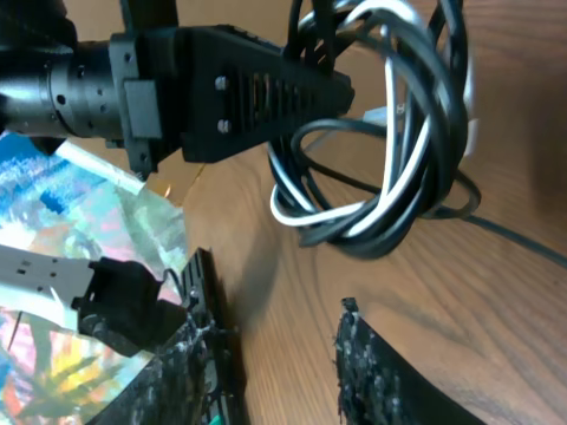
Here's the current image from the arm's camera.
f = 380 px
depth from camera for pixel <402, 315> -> It's 28.1 centimetres away.
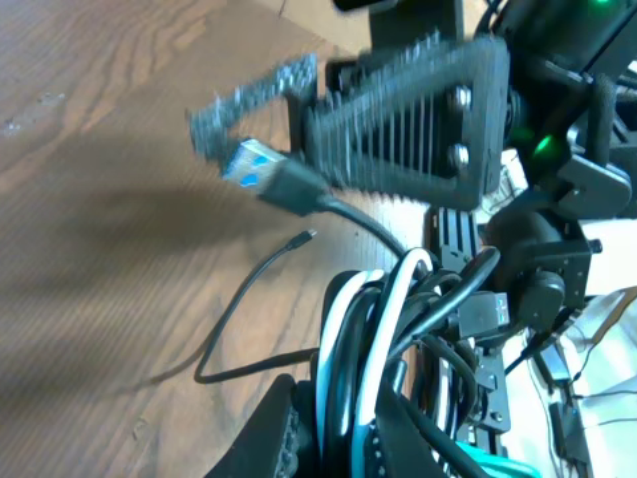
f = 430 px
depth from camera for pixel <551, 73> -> It's 21.4 centimetres away.
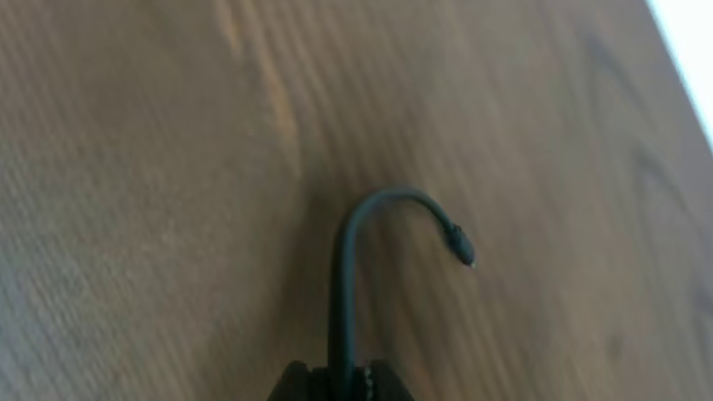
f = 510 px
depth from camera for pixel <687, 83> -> It's 41.7 centimetres away.
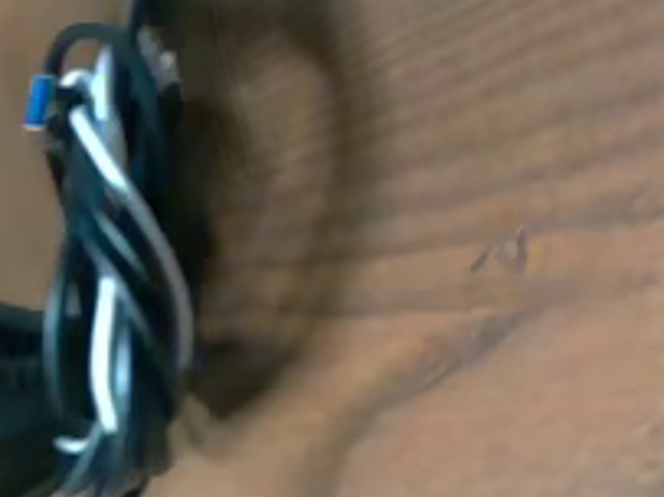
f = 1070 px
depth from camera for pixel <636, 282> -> It's 17.6 centimetres away.
